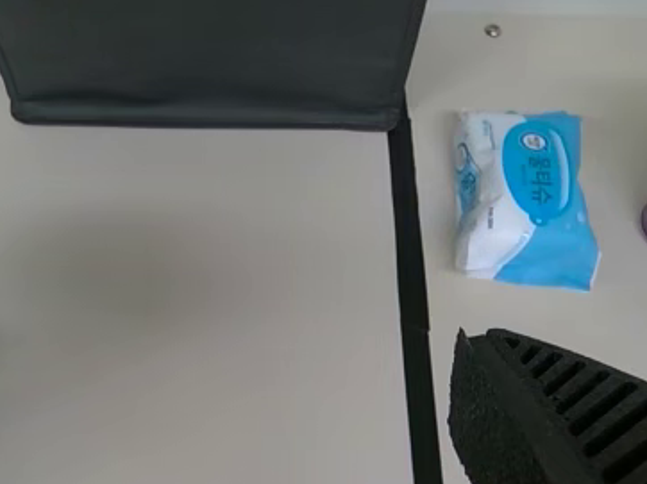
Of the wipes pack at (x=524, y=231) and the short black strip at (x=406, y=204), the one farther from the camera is the short black strip.
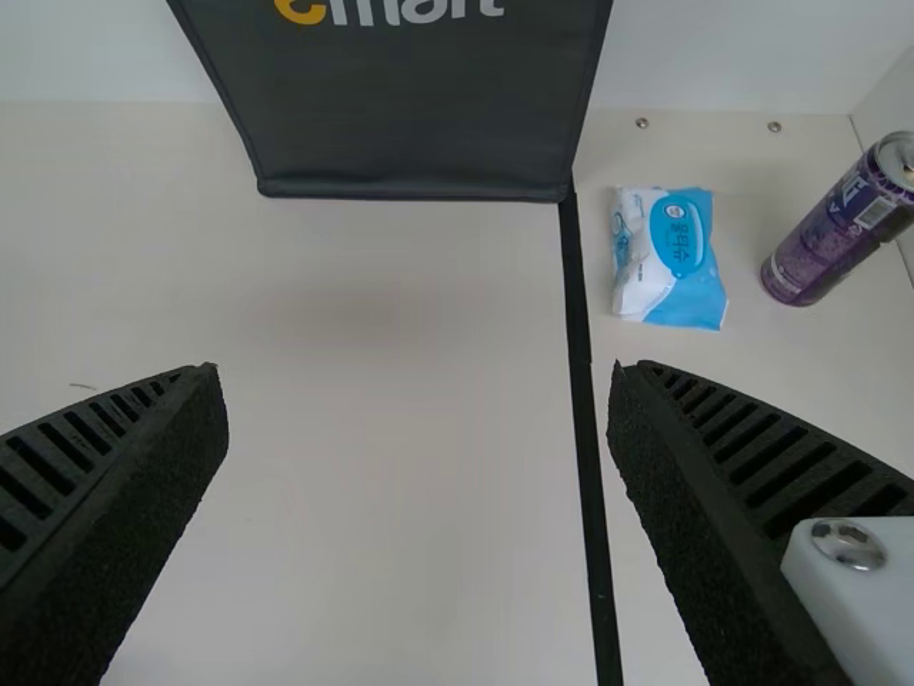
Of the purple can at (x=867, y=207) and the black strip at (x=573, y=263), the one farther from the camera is the black strip.
